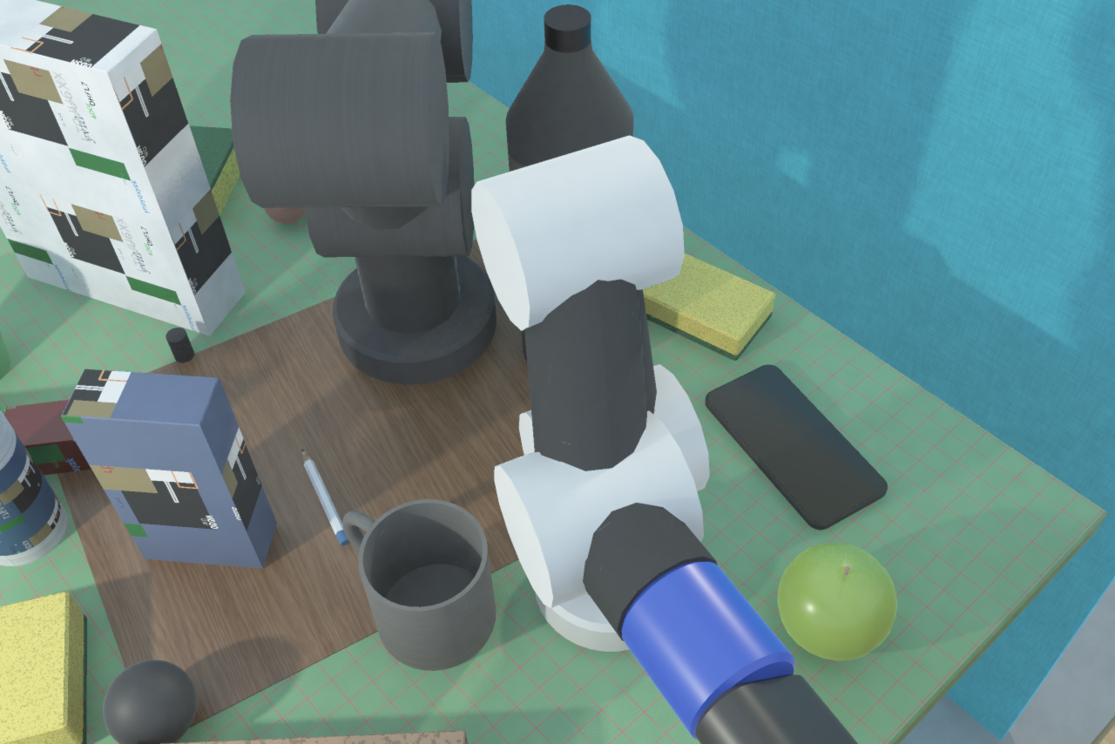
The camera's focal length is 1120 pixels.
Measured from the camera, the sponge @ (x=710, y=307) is 93 centimeters away.
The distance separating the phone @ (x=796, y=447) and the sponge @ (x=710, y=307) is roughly 14 centimeters.
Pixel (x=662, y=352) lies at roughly 94 centimeters from the camera.
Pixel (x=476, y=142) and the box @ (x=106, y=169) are 39 centimeters apart.
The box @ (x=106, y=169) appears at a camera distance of 84 centimeters.
